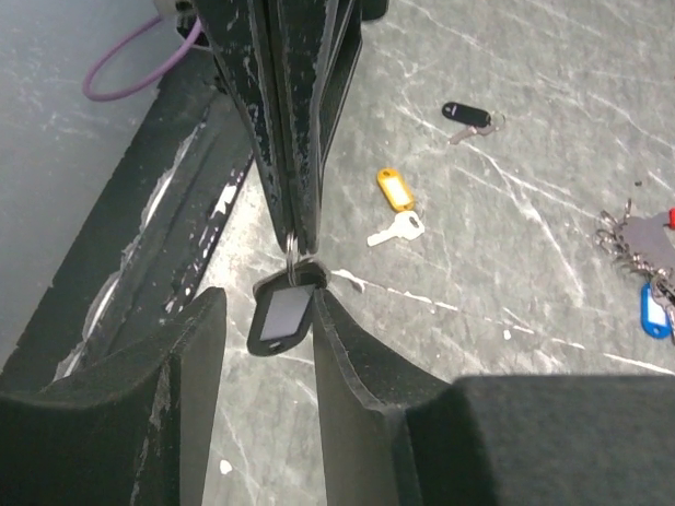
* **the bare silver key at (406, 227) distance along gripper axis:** 203 millimeters
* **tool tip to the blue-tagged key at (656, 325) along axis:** 115 millimeters
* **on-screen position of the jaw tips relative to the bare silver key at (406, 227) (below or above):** below
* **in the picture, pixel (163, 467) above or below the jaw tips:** below
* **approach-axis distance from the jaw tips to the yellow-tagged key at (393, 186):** 243 millimeters
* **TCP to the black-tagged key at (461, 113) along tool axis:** 329 millimeters
